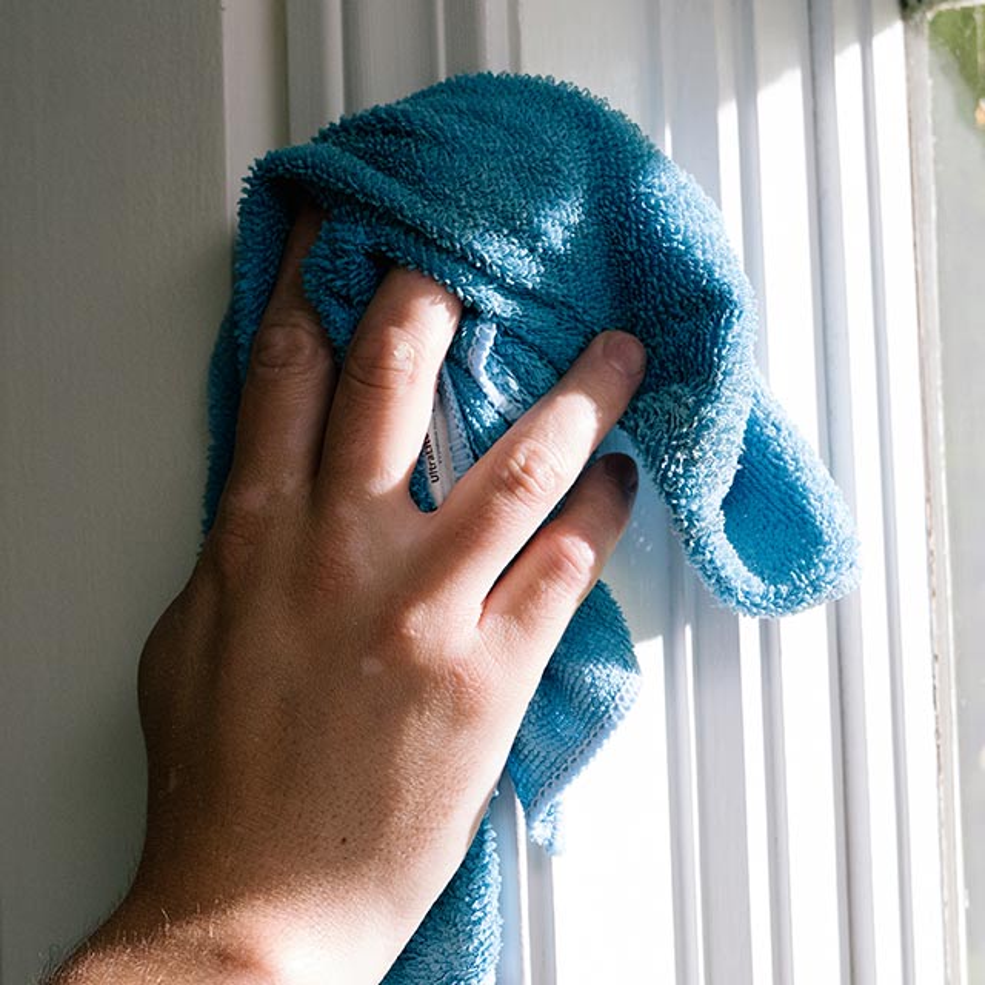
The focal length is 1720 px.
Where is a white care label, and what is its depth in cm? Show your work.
Pixel: (439, 453)
Edge pixels: (437, 391), (439, 505)
Size in the image = √((439 − 437)² + (505 − 391)²) = 114 px
True size ≈ 3.3 cm
Depth = focal length × true size / size in the image = 1720 × 3.3 / 114 = 49.8 cm
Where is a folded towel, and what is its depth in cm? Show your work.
Pixel: (525, 320)
Edge pixels: (464, 80), (488, 979)
Size in the image = √((488 − 464)² + (979 − 80)²) = 899 px
True size ≈ 25.1 cm
Depth = focal length × true size / size in the image = 1720 × 25.1 / 899 = 48.0 cm
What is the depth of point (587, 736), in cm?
48.4
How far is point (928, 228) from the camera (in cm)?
61.7
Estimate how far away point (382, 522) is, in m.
0.480
